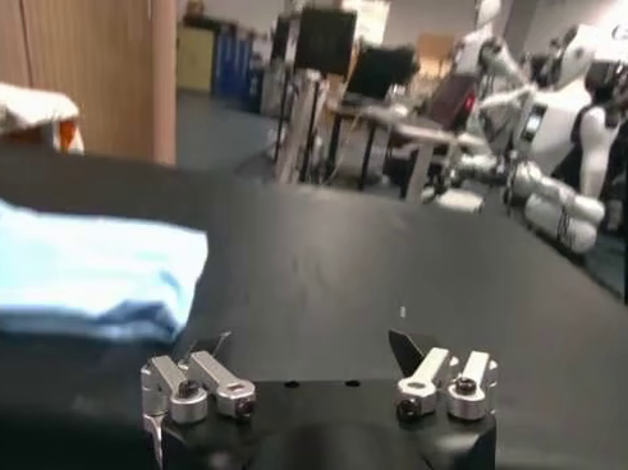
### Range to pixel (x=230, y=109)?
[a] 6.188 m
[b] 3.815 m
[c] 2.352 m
[a]

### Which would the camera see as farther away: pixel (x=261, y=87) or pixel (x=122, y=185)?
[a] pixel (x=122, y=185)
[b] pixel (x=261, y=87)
[b]

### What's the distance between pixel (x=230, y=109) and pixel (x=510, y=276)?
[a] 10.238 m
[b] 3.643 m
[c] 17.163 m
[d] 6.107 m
[d]

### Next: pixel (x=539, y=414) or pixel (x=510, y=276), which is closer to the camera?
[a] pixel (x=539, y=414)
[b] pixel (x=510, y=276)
[a]

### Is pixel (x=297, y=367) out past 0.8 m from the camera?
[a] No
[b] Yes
[a]

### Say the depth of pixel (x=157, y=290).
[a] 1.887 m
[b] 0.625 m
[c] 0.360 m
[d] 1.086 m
[c]

